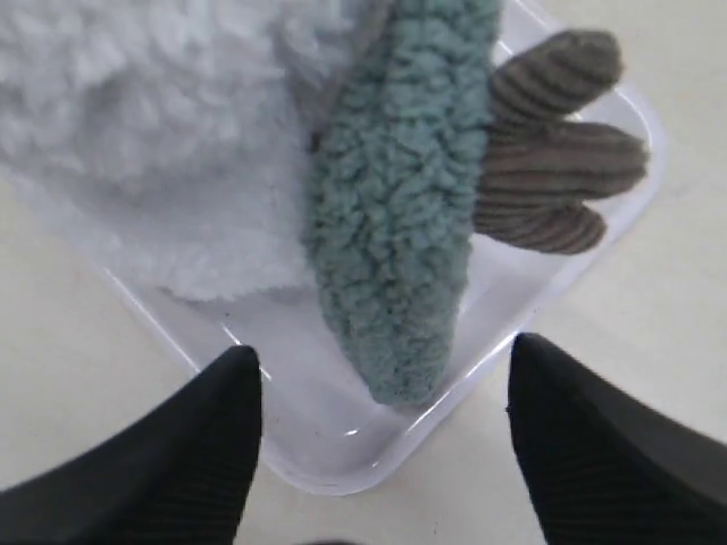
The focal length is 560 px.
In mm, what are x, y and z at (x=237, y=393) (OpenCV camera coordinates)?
(-23, 26, 102)

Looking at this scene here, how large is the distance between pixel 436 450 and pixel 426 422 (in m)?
0.010

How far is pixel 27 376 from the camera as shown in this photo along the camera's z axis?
219 mm

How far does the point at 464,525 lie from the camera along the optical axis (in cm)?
20.7

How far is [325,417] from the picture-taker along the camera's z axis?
0.214 meters

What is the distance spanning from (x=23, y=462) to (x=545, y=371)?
206mm

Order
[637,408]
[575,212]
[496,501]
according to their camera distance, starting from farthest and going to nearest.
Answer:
[496,501] > [575,212] > [637,408]

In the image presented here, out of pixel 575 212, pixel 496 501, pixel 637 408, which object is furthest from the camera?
pixel 496 501

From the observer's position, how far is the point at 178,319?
0.220 metres

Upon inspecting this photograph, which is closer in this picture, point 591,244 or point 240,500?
point 240,500

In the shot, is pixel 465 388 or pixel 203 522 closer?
pixel 203 522

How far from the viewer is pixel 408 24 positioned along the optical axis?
8.6cm

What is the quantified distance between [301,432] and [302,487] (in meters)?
0.020

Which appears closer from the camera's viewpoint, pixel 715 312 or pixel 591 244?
pixel 591 244

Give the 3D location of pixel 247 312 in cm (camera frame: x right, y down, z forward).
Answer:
(-4.5, 2.5, 22.0)

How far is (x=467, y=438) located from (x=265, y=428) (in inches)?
3.01

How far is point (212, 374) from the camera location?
0.331 feet

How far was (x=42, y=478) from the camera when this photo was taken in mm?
68

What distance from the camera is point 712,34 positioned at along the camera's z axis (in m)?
0.236

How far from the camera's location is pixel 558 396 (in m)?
0.093

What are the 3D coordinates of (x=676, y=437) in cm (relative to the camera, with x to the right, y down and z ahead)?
(4.2, 2.5, 7.5)

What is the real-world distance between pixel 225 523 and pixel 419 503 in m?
0.129

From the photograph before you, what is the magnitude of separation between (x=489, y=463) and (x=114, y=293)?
159mm
